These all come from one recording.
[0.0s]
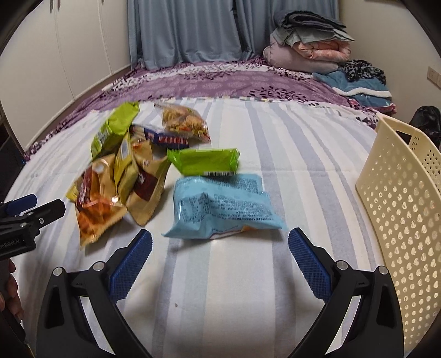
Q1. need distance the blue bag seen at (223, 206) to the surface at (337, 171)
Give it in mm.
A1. Roughly 181 mm.

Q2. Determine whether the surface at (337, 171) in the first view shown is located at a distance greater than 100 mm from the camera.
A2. Yep.

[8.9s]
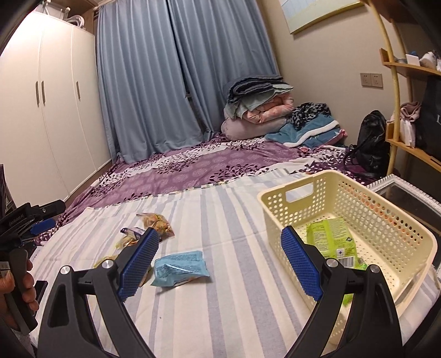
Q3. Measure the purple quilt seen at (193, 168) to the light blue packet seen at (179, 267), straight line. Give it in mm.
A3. Roughly 830 mm.

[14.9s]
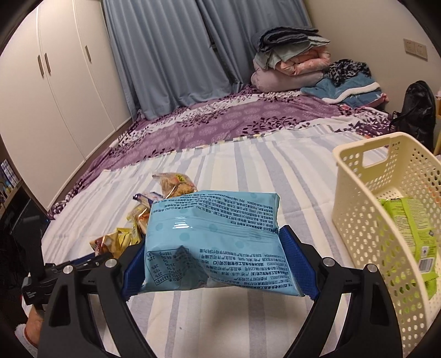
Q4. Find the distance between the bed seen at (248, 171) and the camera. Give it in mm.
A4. Roughly 359 mm.

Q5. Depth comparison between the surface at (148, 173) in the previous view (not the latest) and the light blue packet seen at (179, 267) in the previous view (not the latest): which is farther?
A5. The surface at (148, 173) in the previous view (not the latest).

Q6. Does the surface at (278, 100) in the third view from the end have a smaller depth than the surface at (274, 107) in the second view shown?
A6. Yep.

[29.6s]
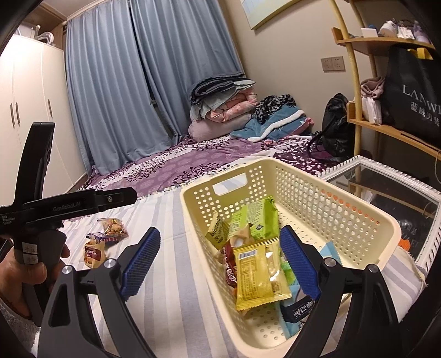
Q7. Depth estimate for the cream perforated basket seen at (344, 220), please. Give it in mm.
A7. Roughly 177 mm.

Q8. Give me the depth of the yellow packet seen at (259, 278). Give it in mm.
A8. Roughly 144 mm.

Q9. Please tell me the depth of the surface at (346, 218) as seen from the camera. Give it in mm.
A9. Roughly 174 mm.

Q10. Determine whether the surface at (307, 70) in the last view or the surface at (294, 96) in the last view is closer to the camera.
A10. The surface at (307, 70) in the last view.

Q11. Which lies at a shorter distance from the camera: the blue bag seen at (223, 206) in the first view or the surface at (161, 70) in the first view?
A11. The blue bag seen at (223, 206) in the first view.

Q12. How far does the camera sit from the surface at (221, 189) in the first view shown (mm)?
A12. Roughly 151 mm.

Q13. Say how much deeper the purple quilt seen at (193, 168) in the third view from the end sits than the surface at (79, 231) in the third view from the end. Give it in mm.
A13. Roughly 549 mm.

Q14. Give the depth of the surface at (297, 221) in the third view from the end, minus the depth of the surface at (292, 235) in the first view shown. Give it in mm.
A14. 220 mm.

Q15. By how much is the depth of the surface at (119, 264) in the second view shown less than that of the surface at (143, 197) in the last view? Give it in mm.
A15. 695 mm.

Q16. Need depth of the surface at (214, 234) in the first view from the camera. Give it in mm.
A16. Roughly 148 mm.

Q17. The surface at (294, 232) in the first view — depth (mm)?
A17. Roughly 101 mm.

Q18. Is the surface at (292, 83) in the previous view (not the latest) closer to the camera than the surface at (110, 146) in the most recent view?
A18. Yep.

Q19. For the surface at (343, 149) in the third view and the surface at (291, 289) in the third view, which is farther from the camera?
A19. The surface at (343, 149) in the third view.

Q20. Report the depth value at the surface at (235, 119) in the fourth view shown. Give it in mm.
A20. Roughly 1336 mm.

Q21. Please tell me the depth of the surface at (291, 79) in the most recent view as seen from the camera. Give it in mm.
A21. Roughly 1024 mm.

